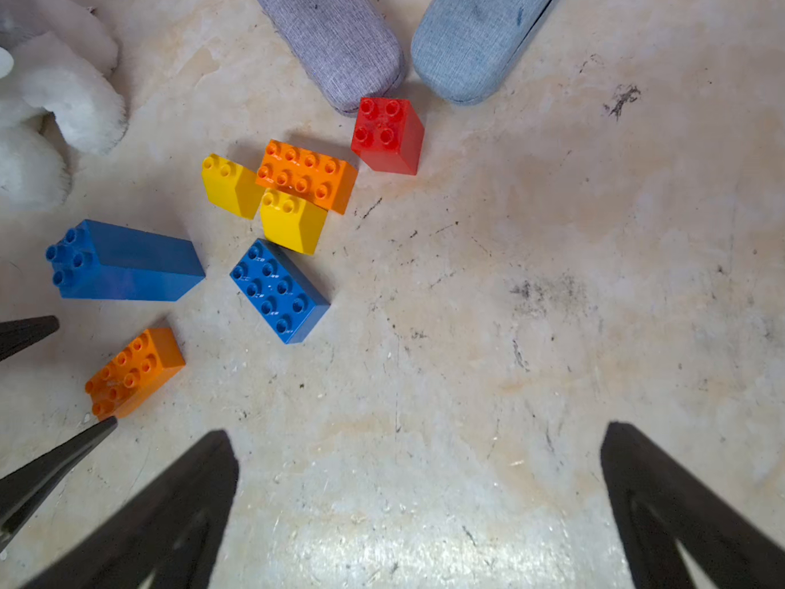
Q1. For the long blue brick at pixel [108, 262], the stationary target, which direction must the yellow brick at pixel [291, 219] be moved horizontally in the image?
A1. Left

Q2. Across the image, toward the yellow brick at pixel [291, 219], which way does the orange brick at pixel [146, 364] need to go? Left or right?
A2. Right

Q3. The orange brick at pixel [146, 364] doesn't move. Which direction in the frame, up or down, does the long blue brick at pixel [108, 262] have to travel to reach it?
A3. Down

